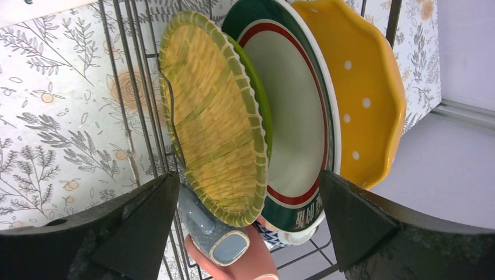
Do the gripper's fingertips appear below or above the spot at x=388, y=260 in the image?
In the image, the gripper's fingertips are above the spot at x=388, y=260.

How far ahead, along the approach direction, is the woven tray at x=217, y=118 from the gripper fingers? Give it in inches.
Roughly 2.8 in ahead of the tips.

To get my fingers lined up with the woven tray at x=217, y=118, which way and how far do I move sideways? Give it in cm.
2.7 cm to the left, approximately.

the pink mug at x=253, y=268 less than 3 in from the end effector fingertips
No

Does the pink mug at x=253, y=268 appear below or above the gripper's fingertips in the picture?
In the picture, the pink mug at x=253, y=268 is below the gripper's fingertips.

